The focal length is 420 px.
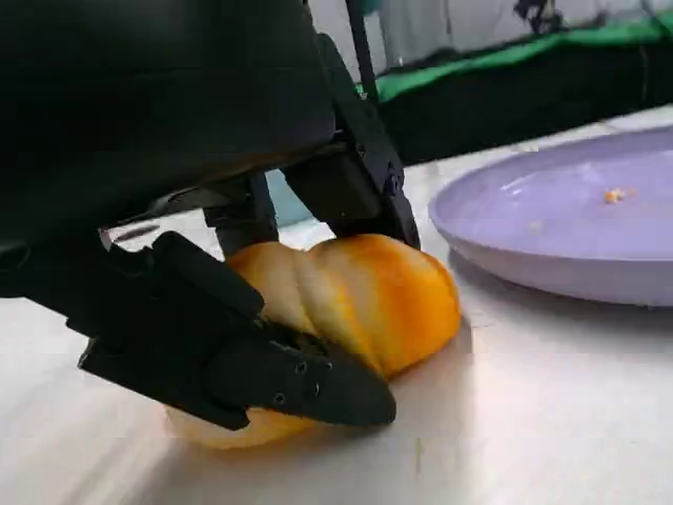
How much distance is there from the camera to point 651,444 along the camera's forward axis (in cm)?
9.3

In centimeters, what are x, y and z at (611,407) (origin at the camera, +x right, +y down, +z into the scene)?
(6.9, 3.9, 10.4)

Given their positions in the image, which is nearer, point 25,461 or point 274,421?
point 274,421

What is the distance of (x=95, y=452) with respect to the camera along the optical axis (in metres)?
0.14

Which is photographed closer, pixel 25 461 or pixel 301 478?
pixel 301 478

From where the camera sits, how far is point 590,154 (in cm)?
27.3

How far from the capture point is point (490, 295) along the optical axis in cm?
17.0

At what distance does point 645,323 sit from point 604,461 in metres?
0.06

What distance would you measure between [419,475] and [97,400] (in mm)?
142

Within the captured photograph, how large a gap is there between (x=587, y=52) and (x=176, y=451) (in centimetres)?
83.6

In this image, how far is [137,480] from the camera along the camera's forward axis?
0.12 m

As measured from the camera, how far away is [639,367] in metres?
0.11

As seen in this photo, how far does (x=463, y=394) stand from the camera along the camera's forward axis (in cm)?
12.3

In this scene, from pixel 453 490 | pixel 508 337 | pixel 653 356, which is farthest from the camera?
pixel 508 337

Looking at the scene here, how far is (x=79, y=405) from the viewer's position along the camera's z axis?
6.82 inches

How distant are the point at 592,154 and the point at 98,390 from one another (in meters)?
0.32

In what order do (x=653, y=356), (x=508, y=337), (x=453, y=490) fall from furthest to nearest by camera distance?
(x=508, y=337) → (x=653, y=356) → (x=453, y=490)

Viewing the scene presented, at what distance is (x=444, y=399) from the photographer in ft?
0.41

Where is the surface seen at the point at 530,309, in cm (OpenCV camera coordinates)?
(7.0, 2.1, 15.3)

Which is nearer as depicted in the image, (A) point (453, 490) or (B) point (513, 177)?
(A) point (453, 490)

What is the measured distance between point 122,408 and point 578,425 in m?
0.16

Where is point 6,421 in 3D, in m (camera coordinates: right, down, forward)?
(-0.144, 0.072, 0.176)

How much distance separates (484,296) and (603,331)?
4.7cm
